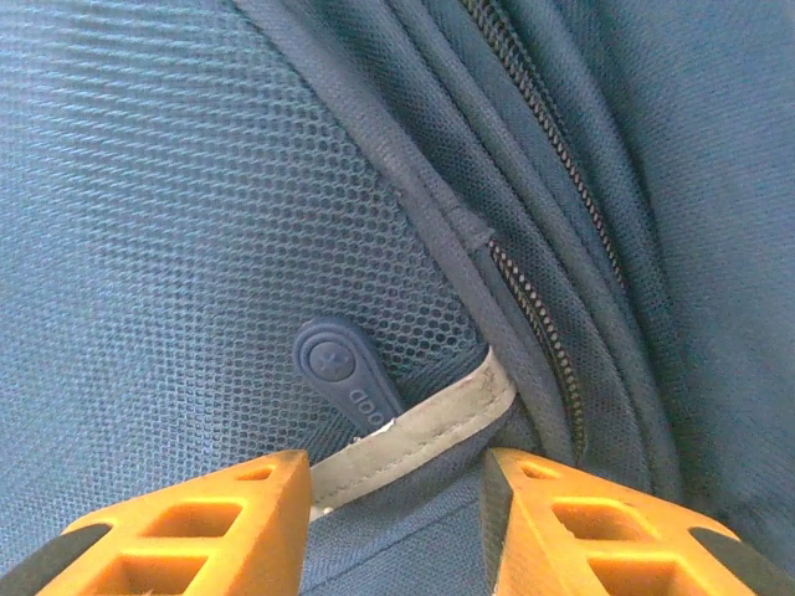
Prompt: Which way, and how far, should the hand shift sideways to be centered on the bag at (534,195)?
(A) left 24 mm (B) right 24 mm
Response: (B) right 24 mm

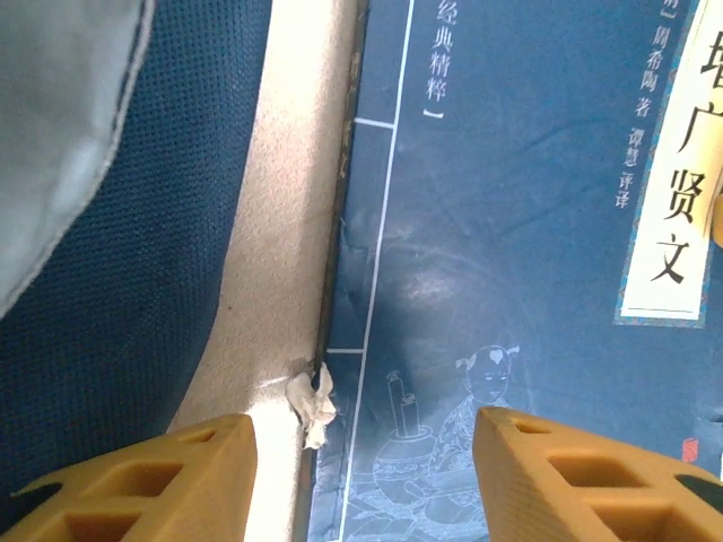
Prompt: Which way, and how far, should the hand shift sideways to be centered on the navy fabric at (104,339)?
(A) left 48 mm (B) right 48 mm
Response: (A) left 48 mm

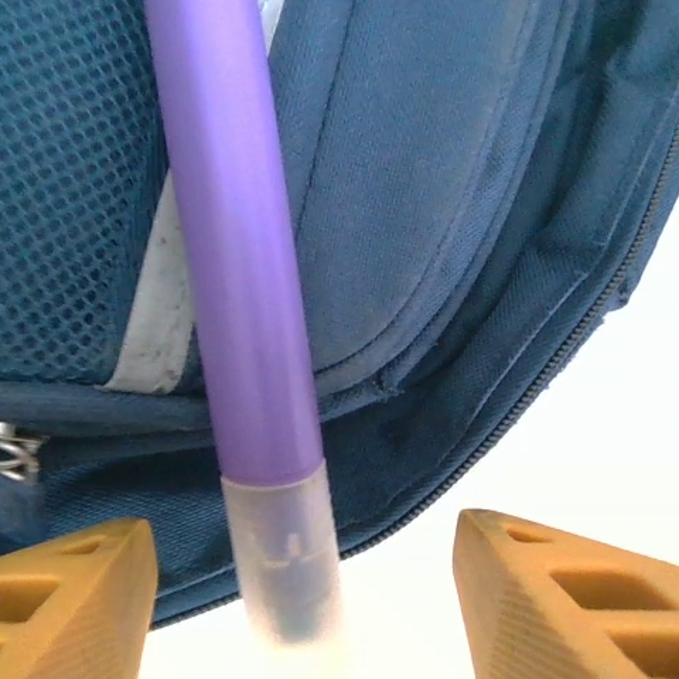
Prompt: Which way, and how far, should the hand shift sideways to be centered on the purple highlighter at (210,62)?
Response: Left 11 mm.

